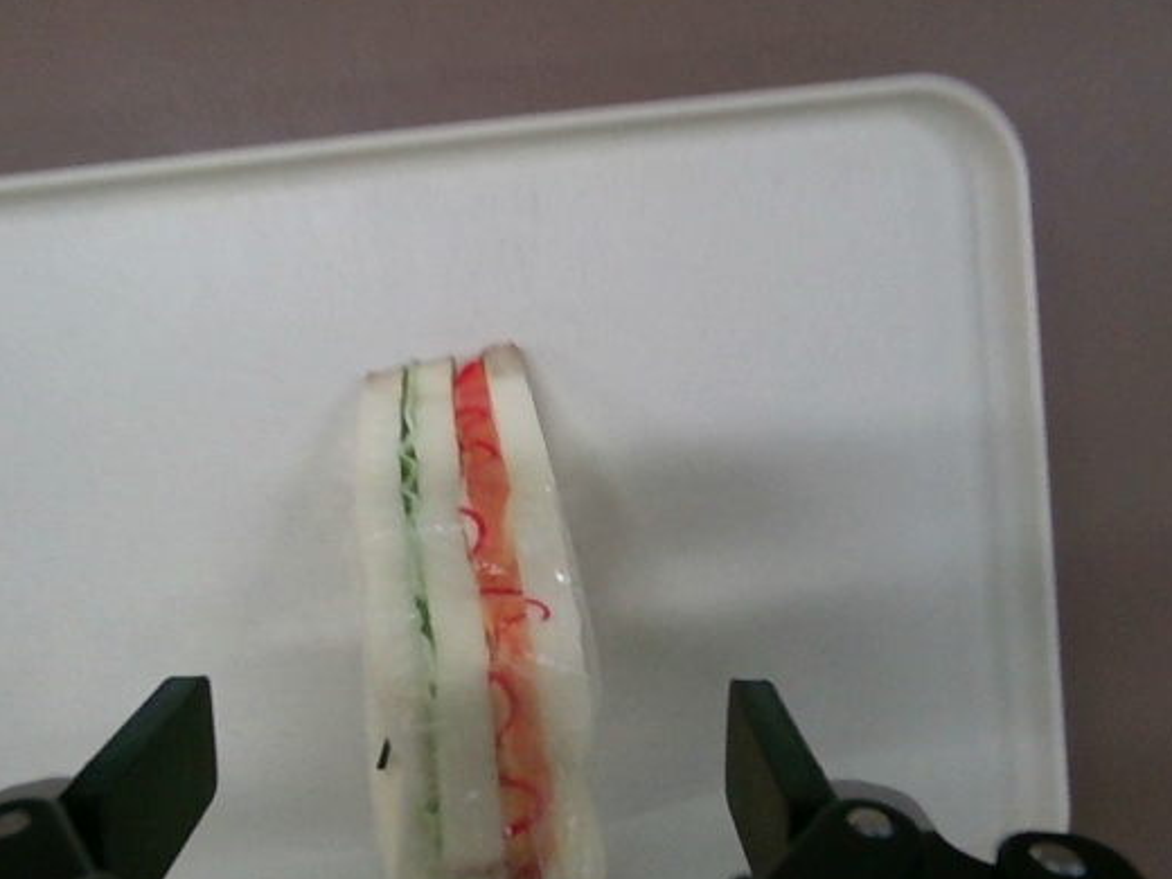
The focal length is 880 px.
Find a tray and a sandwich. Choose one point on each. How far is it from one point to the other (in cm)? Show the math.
Tray: at (84, 377), depth ≈ 25.4 cm
Sandwich: at (478, 638), depth ≈ 20.1 cm
Gap across the image ≈ 13.4 cm
Depth gap = 25.4 - 20.1 = 5.3 cm
Distance = sqrt(gap across the image^2 + depth gap^2) = sqrt(13.4^2 + 5.3^2) = 14.4 cm
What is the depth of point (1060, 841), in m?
0.097
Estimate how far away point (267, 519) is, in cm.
26.2
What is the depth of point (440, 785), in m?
0.182
